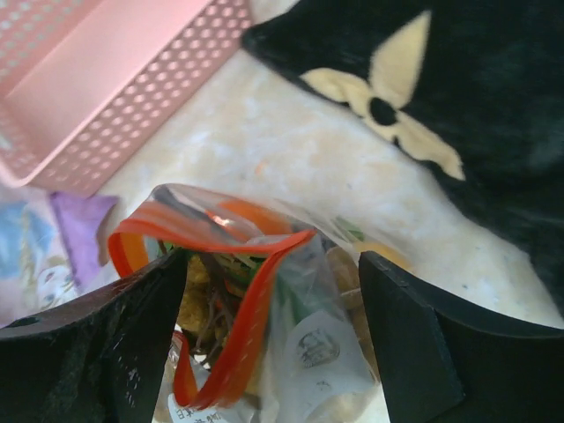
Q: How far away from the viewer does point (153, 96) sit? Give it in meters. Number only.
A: 0.334
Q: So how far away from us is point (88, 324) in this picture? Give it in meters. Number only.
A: 0.074
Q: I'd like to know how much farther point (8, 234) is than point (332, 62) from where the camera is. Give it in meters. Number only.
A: 0.069
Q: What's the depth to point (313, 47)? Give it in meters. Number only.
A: 0.287
